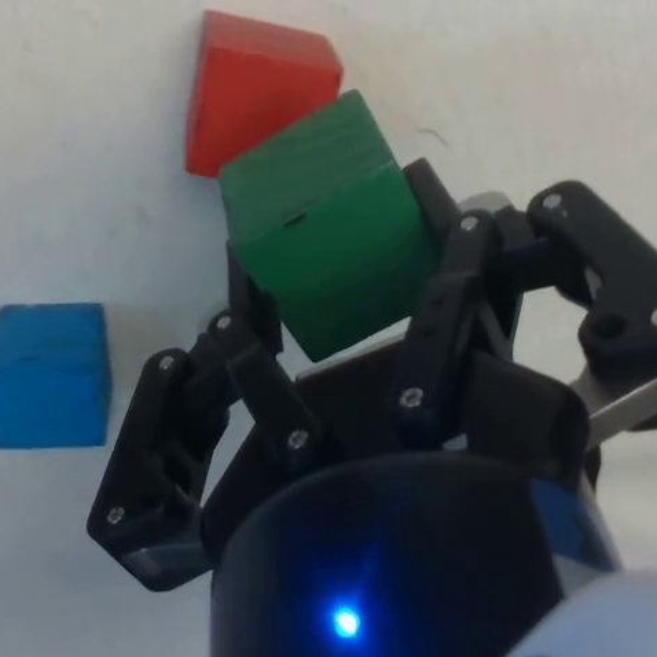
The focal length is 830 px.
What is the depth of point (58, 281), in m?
0.394
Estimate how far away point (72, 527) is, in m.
0.483
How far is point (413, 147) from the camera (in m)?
0.365
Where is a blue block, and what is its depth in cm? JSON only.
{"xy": [46, 367], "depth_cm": 36.2}
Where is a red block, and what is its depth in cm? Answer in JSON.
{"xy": [265, 74], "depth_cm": 29.4}
